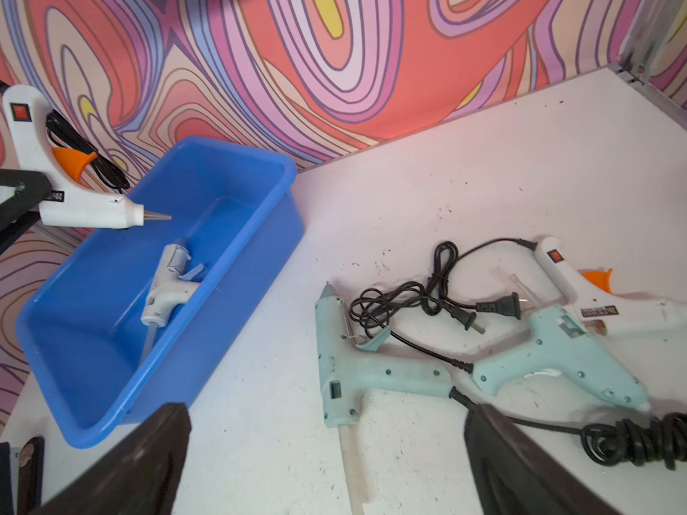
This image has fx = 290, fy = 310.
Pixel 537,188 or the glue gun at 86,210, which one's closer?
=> The glue gun at 86,210 is nearer the lens.
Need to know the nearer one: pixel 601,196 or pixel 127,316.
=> Closer: pixel 601,196
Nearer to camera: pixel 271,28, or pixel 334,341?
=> Pixel 334,341.
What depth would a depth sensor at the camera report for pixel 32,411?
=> Looks like 48.0 cm.
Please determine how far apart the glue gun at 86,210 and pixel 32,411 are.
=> Close to 48.7 cm.
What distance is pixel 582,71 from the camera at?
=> It's 52.2 cm away.
